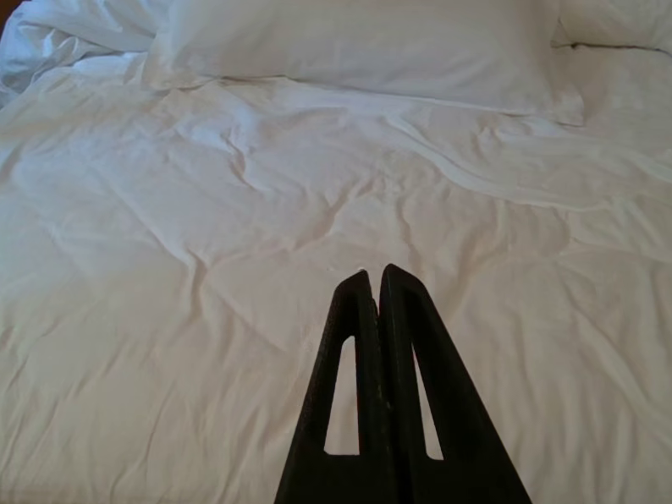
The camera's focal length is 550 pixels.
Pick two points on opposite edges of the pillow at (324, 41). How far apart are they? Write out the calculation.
Real size ≈ 72.1 cm
Edge pixels: (170, 28), (554, 61)
Size in the image = sqrt((554 - 170)^2 + (61 - 28)^2) = 385 px
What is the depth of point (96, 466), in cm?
47.9
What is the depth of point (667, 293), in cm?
57.9
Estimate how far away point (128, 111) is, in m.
0.972
